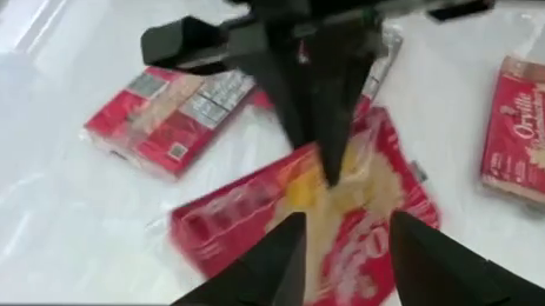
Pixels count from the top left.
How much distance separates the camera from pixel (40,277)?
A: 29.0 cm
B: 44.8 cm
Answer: A
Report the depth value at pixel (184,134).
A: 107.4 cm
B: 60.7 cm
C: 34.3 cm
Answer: C
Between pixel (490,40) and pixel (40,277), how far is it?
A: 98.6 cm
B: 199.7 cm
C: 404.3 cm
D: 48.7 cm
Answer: D
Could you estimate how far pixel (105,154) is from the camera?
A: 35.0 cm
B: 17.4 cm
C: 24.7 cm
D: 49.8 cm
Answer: A
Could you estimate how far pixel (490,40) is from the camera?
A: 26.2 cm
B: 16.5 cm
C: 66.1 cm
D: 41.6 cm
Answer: D
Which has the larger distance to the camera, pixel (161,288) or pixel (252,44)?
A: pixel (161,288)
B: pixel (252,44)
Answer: A
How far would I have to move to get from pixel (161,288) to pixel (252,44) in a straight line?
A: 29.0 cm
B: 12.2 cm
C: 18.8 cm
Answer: C
